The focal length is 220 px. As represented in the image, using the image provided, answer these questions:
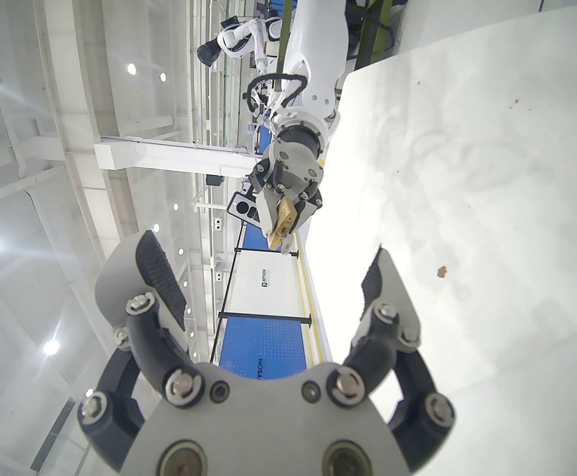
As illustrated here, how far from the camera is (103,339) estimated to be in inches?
164.35

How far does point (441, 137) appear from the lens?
0.811ft

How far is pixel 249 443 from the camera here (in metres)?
0.048

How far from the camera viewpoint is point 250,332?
8.105ft

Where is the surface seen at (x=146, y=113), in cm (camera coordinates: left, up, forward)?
(252.7, 254.6, 416.9)

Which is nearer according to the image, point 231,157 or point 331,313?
point 331,313

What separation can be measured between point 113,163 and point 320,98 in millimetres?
4288

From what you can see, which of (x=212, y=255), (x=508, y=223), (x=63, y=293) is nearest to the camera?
(x=508, y=223)

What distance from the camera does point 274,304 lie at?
9.503 ft

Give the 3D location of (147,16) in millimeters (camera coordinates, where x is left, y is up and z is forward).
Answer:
(2253, 4039, 3486)

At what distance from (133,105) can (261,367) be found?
15.843 feet

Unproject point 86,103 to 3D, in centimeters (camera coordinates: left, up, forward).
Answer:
(269.5, 197.8, 289.3)

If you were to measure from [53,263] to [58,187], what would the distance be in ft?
4.024

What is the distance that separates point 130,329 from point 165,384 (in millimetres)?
20

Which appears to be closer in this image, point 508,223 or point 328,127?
point 508,223

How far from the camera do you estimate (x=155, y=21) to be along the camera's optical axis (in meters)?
3.664

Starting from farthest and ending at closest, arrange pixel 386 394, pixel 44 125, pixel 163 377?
pixel 44 125, pixel 386 394, pixel 163 377

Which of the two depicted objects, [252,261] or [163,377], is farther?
[252,261]

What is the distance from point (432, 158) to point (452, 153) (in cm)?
3.0

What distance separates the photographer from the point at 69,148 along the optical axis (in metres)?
3.099

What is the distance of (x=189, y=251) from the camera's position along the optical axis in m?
6.052

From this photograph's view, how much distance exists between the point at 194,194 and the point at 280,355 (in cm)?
479.7

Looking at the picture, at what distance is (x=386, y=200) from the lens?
1.146ft
